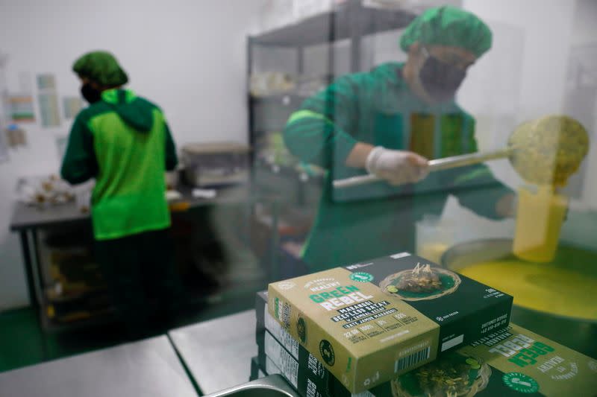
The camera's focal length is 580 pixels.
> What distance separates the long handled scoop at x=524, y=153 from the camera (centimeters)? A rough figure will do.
I'd say 125 centimeters.
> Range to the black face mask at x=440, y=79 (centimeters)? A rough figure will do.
It's 147 centimeters away.
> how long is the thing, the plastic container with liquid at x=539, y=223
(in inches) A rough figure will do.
Probably 6 inches.
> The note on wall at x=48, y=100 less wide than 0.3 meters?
yes
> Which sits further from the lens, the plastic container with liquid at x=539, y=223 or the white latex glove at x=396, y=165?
That's the white latex glove.
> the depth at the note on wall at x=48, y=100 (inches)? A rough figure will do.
Around 128 inches.
